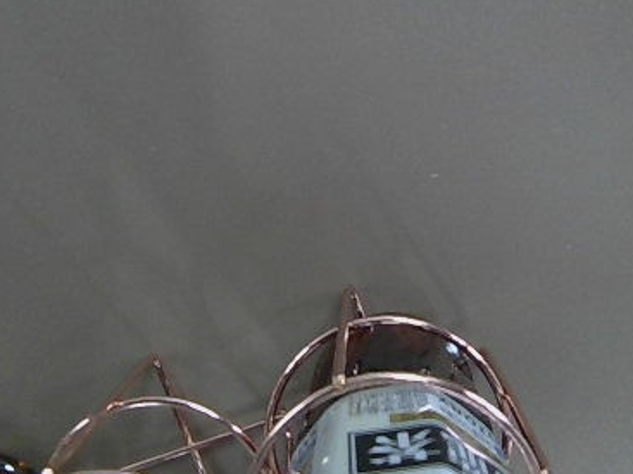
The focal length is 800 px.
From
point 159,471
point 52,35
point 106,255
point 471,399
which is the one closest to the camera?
point 471,399

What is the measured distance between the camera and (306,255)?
337mm

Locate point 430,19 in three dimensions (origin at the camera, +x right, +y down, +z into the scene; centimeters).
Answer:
(4.6, -8.7, 31.3)

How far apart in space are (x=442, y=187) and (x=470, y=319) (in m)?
0.059

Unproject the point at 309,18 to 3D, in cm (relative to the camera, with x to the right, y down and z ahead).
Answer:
(-0.3, -8.7, 31.3)

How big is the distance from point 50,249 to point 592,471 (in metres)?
0.254

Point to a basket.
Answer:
[340, 381]

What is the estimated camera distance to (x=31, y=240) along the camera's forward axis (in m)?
0.336

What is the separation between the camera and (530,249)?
335 mm

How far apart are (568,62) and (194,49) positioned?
5.95 inches

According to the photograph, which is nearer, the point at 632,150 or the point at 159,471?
the point at 632,150

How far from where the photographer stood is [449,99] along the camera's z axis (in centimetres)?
32.0

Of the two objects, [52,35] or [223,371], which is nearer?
[52,35]

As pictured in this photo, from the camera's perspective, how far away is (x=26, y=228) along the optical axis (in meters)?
0.335

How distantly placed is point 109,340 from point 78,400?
31 millimetres

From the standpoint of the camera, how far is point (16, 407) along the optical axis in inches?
13.93

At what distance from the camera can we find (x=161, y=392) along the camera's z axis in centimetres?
35.2

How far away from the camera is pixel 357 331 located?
1.113ft
